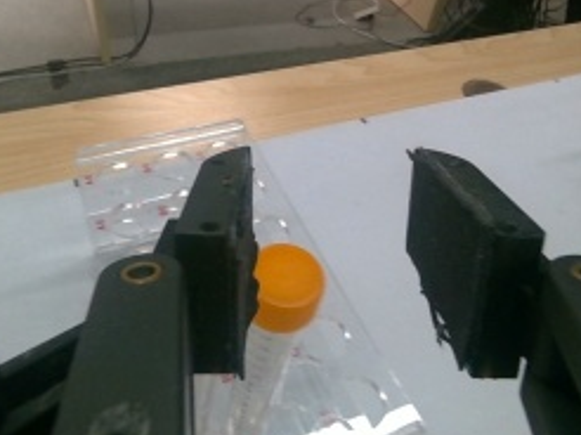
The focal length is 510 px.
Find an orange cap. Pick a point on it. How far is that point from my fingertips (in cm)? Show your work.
Where the fingertips would meet: pixel (326, 193), depth ≈ 11.2 cm
Orange cap: pixel (289, 270), depth ≈ 13.0 cm
Forward = object depth - fingertip depth = 13.0 - 11.2 = 1.8 cm
Right of the fingertips ≈ -0.8 cm
Down from the fingertips ≈ 2.0 cm
Distance = sqrt(forward^2 + right^2 + down^2) = sqrt(1.8^2 + (-0.8)^2 + 2.0^2) = 2.8 cm
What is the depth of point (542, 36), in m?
0.544
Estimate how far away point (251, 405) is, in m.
0.150
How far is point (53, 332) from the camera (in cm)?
23.7
